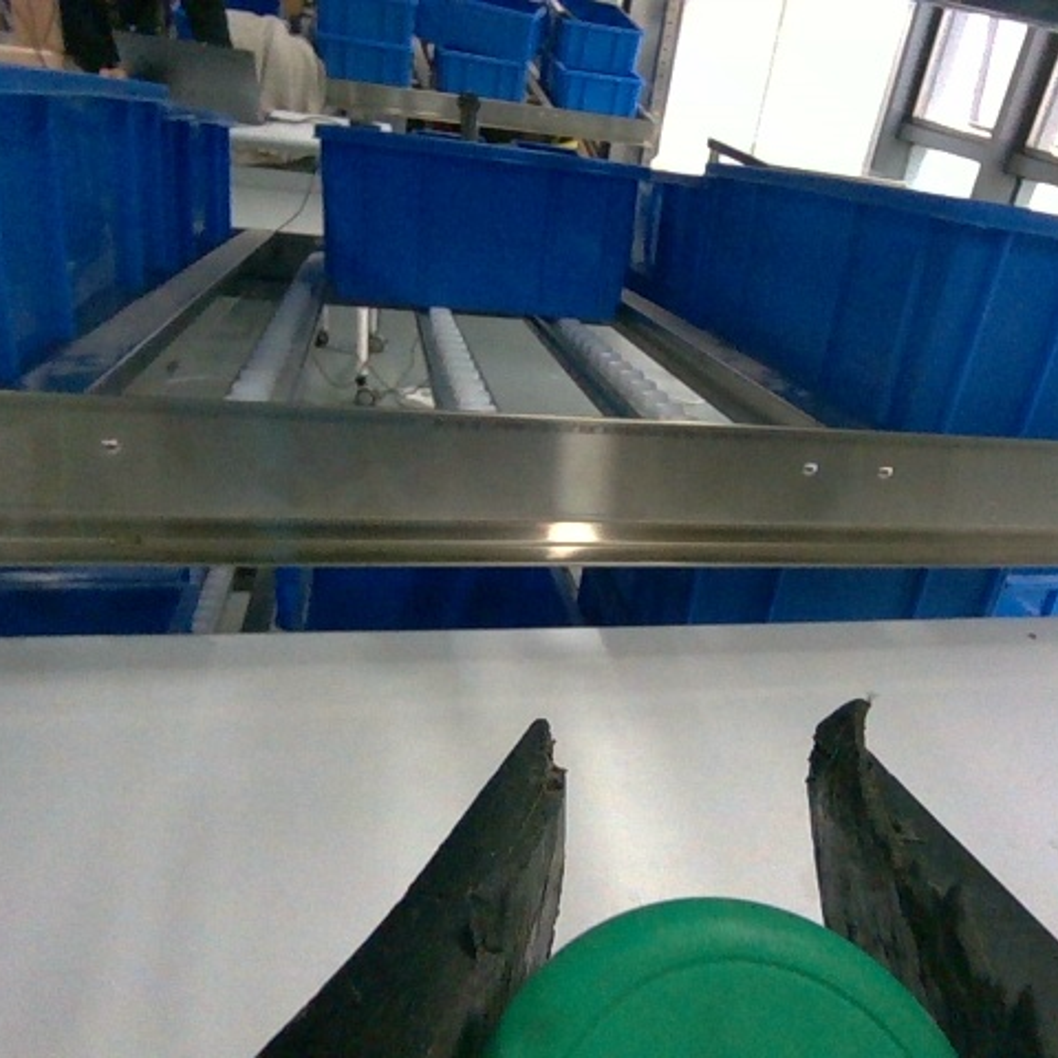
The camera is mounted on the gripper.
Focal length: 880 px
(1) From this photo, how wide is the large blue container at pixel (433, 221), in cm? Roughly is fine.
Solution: 17cm.
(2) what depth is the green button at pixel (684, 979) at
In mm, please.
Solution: 67mm.
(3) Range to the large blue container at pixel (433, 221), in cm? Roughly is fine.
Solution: 93cm.
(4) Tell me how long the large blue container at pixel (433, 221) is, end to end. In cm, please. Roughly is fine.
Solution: 33cm.
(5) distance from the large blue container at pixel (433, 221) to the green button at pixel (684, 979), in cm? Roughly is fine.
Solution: 96cm.
